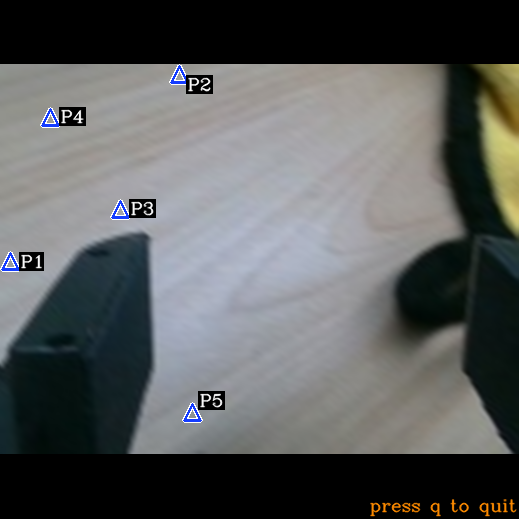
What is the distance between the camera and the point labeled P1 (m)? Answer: approximately 0.142 meters
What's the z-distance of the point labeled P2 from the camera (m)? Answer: approximately 0.191 meters
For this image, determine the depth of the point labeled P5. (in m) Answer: approximately 0.131 meters
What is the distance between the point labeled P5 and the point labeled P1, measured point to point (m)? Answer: approximately 0.051 meters
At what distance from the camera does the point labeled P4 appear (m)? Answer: approximately 0.170 meters
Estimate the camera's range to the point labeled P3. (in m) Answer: approximately 0.157 meters
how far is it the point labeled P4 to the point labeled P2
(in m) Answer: approximately 0.041 meters
